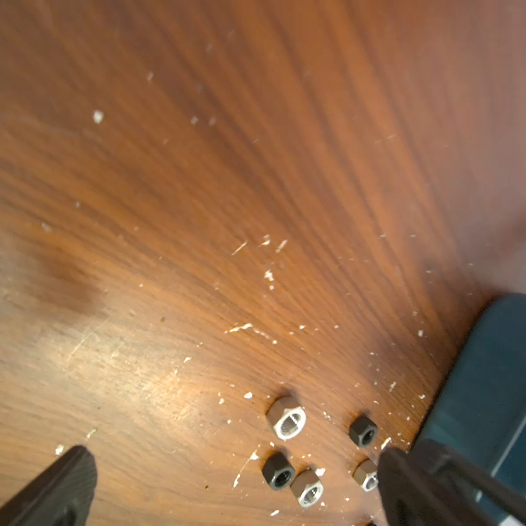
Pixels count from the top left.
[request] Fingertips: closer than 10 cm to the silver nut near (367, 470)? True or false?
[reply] false
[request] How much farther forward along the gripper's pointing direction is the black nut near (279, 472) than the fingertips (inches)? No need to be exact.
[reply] ~3 in
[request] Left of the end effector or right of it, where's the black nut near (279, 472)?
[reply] right
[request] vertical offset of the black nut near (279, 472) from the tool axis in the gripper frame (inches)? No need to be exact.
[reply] down: 5 in
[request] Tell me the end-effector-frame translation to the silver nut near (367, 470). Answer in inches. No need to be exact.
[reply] right: 5 in, down: 7 in, forward: 5 in
